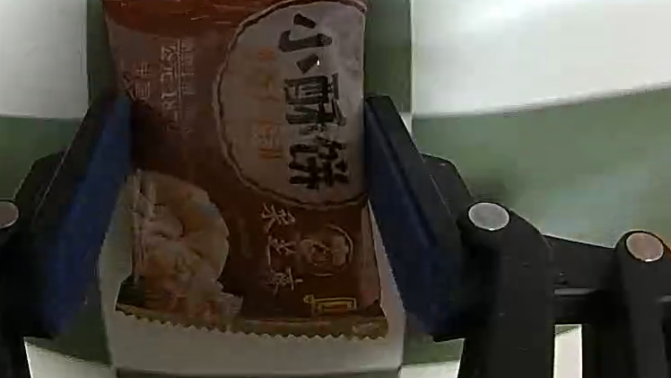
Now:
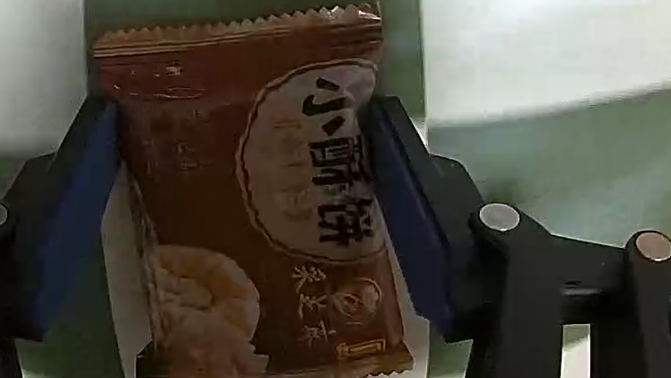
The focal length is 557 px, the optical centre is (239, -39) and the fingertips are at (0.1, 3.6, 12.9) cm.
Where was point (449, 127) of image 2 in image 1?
[434, 119]
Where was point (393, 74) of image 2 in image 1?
[380, 63]
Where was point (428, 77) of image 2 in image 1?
[415, 70]
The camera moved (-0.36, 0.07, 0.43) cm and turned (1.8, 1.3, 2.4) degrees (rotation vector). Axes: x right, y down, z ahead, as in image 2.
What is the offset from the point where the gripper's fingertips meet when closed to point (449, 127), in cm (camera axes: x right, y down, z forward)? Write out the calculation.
Same point in image 1: (434, 119)
Lens distortion: too large to triangulate
Depth ≈ 11.0 cm
Right of the camera ≈ 4.5 cm
Down from the camera ≈ 3.6 cm
From the fingertips = (right, down, depth) - fingertips = (4.5, 3.6, 11.0) - (0.1, 3.6, 12.9) = (4.4, 0.0, -1.9) cm
Is that point where the fingertips would close? maybe
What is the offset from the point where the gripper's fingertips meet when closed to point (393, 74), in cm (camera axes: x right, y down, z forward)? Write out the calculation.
Same point in image 1: (380, 63)
Lens distortion: small
Without the rotation = (380, 63) rotated by (-1.8, -1.3, -2.4) degrees = (372, 75)
Disparity in x = 372 - 393 = -21 px
Pixels from centre = 372 - 239 = 133 px
Depth = (focal length · move right - pixels from centre · move ahead) / disparity = (557 · (-0.36) - 133 · 0.43) / (-21) = (-200.52 - 57.19) / (-21) = -257.71 / (-21) = 12.3 cm
Right of the camera = (x - centre x) · depth / focal length = (393 - 239) · 12.3 / 557 = 3.4 cm
Down from the camera = (y - centre y) · depth / focal length = (74 - (-39)) · 12.3 / 557 = 2.5 cm
From the fingertips = (right, down, depth) - fingertips = (3.4, 2.5, 12.3) - (0.1, 3.6, 12.9) = (3.3, -1.1, -0.6) cm
Is that point where the fingertips would close? maybe
